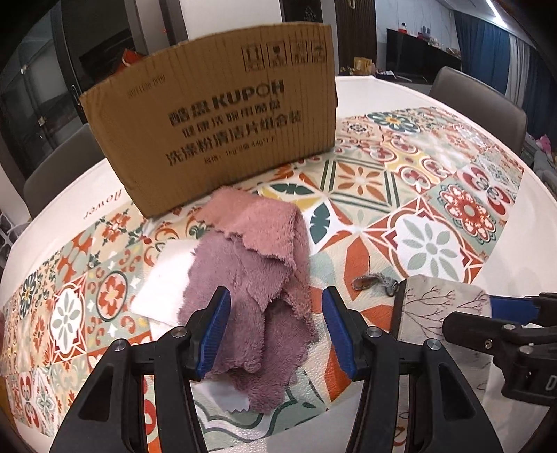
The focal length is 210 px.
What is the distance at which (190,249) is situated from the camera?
0.16 m

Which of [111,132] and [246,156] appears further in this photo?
[246,156]

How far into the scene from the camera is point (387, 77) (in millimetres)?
1799

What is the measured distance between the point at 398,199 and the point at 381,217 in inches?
1.36

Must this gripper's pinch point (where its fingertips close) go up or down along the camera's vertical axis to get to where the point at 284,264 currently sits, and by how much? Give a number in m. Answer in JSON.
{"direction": "up", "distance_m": 0.019}

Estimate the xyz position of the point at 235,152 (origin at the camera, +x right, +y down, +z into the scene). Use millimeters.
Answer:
(-39, -80, 190)

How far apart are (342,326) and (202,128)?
0.17 metres

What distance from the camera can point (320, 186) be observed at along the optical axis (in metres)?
0.20

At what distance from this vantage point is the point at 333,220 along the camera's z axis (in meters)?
0.18

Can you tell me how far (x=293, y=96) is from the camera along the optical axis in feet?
0.55

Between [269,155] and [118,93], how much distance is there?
0.16m

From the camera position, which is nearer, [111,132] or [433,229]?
[111,132]

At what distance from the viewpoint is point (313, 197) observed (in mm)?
194

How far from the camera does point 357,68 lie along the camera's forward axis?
1726mm

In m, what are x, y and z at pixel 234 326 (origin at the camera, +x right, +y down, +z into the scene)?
(-0.023, 0.050, 0.112)

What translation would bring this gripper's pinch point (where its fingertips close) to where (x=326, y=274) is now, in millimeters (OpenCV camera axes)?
(36, -8, 16)

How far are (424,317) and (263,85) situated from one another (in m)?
0.21

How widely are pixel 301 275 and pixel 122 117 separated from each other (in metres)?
0.18

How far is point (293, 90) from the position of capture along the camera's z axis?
0.533 feet

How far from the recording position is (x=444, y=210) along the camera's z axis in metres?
0.17

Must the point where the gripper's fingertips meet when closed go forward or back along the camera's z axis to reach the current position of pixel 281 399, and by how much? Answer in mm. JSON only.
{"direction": "back", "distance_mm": 31}

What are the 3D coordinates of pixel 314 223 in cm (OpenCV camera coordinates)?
(3.2, -1.1, 17.6)

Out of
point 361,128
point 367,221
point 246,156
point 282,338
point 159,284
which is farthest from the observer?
point 361,128

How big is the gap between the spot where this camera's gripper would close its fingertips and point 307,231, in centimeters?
6.3

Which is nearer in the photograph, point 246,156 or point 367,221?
point 367,221

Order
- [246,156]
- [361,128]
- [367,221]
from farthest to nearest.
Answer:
[361,128] → [246,156] → [367,221]

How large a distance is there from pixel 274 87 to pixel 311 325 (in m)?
0.19
